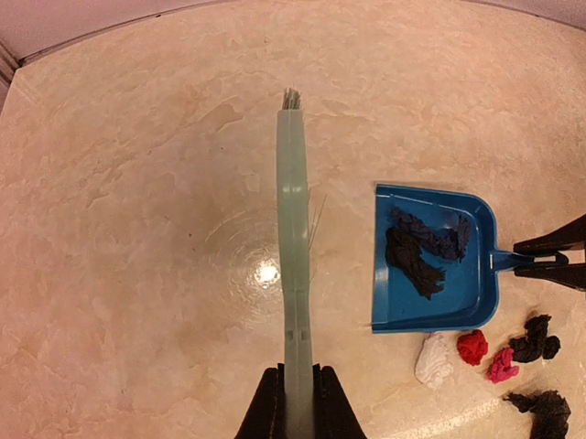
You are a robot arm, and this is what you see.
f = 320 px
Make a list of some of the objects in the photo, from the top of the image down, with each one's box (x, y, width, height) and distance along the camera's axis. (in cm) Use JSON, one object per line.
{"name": "black crumpled cloth", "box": [391, 208, 80, 53], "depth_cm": 26.2}
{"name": "black crumpled cloth", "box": [385, 228, 60, 72], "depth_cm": 26.0}
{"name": "black crumpled cloth", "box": [509, 315, 51, 48], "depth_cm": 22.7}
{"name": "red crumpled cloth", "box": [457, 329, 31, 37], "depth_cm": 23.1}
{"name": "pink crumpled cloth", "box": [488, 348, 31, 36], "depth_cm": 22.3}

